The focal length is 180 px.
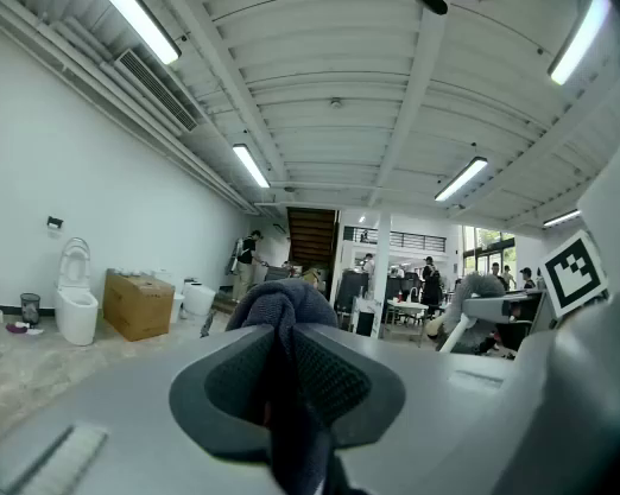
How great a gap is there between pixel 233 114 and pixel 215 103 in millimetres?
256

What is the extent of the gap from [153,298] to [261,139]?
94.36 inches

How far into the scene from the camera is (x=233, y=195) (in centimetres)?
337.1

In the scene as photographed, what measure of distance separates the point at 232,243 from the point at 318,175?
271.2cm

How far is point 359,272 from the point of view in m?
3.926

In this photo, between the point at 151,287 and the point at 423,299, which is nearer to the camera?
the point at 151,287

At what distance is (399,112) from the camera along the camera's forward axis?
5.082 feet

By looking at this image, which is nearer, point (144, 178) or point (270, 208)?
point (144, 178)

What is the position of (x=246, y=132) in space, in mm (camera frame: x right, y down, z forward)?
(-836, -1583, 2066)

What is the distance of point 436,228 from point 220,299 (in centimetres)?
569.7

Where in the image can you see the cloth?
(283, 311)

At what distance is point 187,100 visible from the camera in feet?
4.494

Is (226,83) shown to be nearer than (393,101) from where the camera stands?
Yes

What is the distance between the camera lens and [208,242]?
11.169 ft

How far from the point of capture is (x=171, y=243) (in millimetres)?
2476

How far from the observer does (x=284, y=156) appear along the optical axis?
2635 millimetres

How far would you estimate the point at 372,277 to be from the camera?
12.805 feet

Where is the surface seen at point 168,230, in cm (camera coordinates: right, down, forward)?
(-228.7, -24.6, 236.1)
